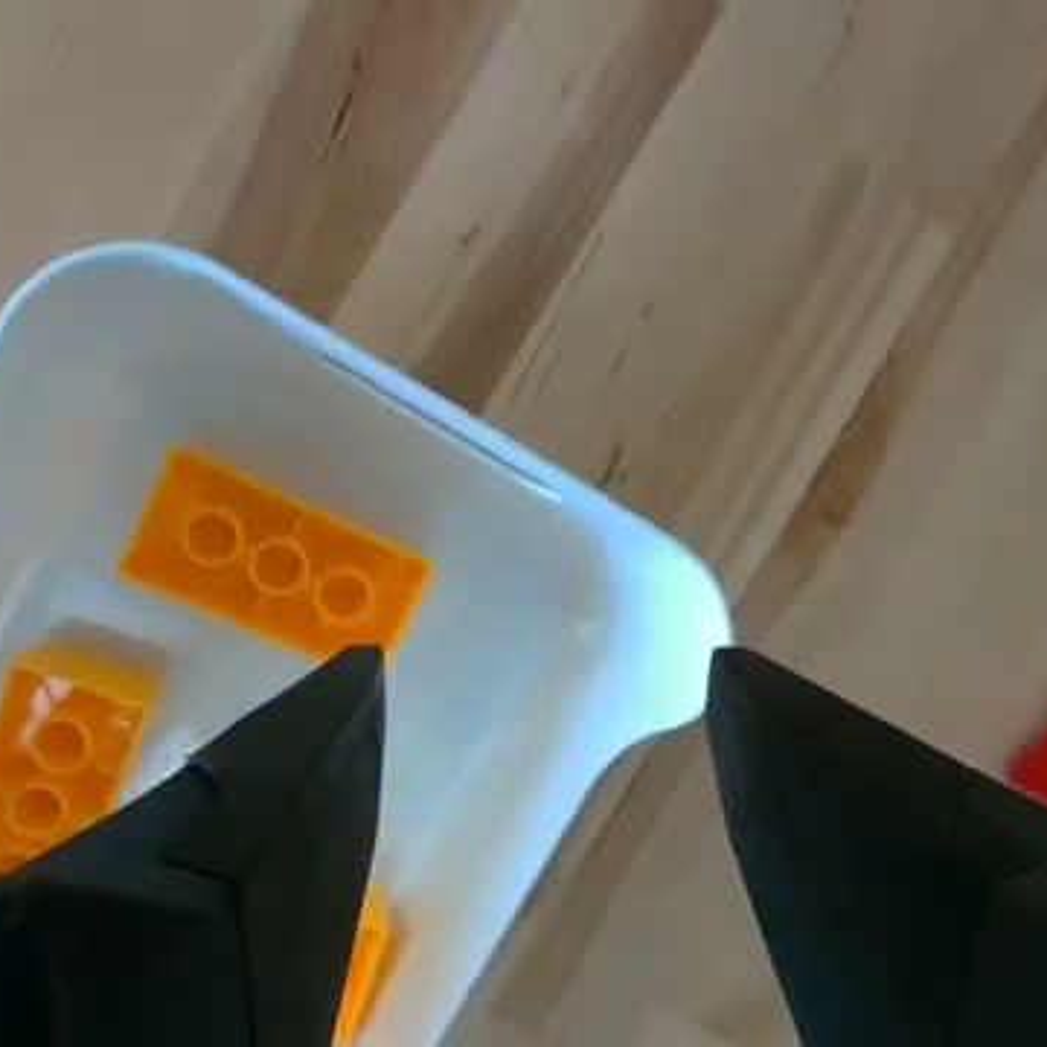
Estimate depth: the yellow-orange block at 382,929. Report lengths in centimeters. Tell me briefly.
The yellow-orange block at 382,929 is at a depth of 24.6 centimeters.
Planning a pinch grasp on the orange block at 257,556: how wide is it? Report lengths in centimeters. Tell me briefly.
The orange block at 257,556 is approximately 3.2 centimeters in width.
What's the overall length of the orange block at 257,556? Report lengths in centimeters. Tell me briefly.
Tip to tip, the orange block at 257,556 measures about 6.5 centimeters.
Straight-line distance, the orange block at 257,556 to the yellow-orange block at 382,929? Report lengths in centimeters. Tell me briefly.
Between the orange block at 257,556 and the yellow-orange block at 382,929, the distance is 10.7 centimeters.
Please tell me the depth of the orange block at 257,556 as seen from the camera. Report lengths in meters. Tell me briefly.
Looking through the camera, the orange block at 257,556 is about 0.213 meters away.
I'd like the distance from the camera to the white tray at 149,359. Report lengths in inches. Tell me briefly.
In camera coordinates, the white tray at 149,359 has a depth of 9.0 inches.
